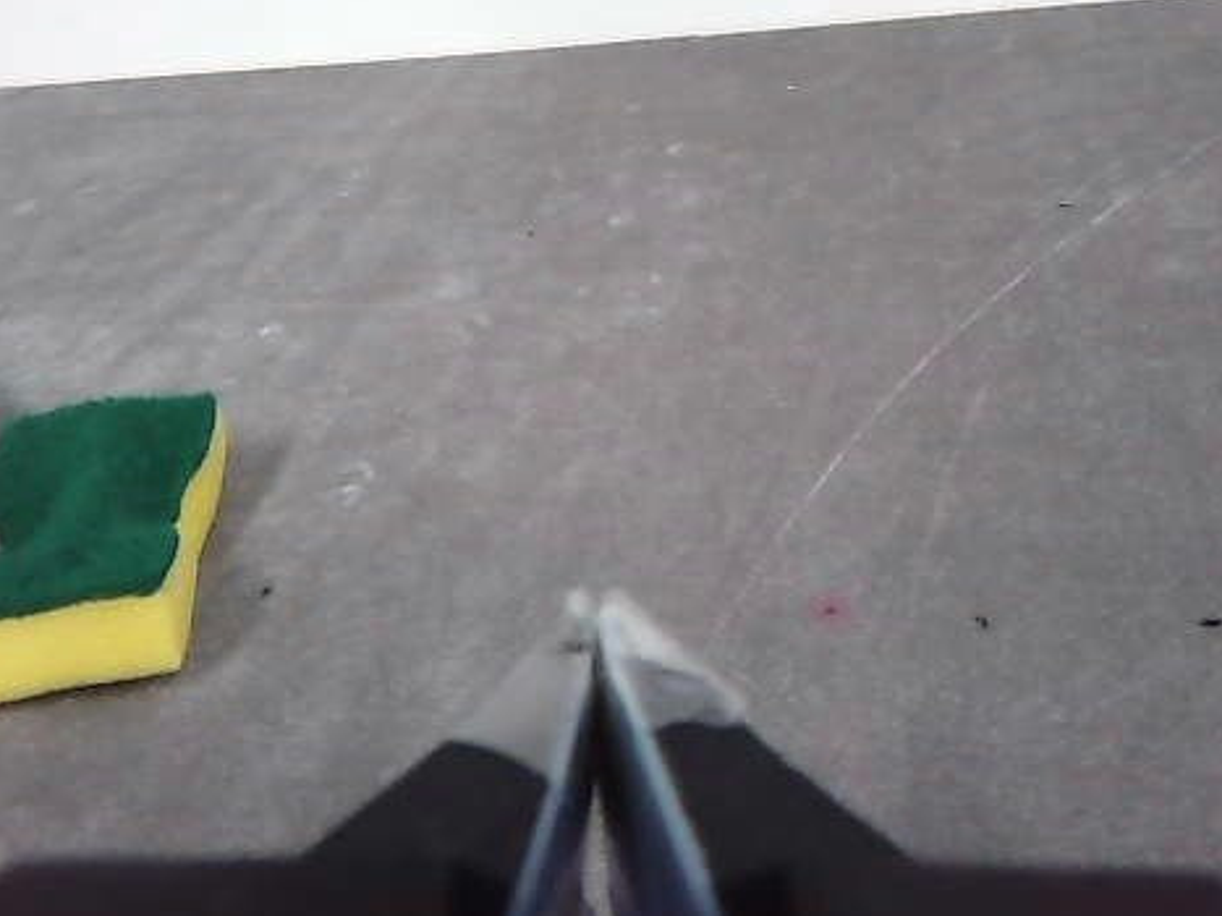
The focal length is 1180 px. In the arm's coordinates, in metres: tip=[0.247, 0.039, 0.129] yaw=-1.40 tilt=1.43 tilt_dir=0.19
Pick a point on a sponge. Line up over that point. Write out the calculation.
Sponge: pixel (77, 545)
Spot straight below the gripper: below the image
Offset right in the image ≈ -0.145 m
Offset up in the image ≈ 0.151 m
Image right, in the arm's axes = (cos(yaw), sin(yaw)) = (cos(-1.40), sin(-1.40)) = (0.170, -0.985)
Image up, in the arm's axes = (-sin(yaw), cos(yaw)) = (0.985, 0.170)
Move = offset right × image right + offset up × image up = -0.145 × (0.170, -0.985) + 0.151 × (0.985, 0.170) = (0.124, 0.168) m
Target = tip + move = (0.247, 0.039) + (0.124, 0.168) = (0.371, 0.207) m
Distance to move = √(0.124² + 0.168²) = 0.209 m
Already lined up (within 0.02 m)? 0.209 ≥ 0.02, so no
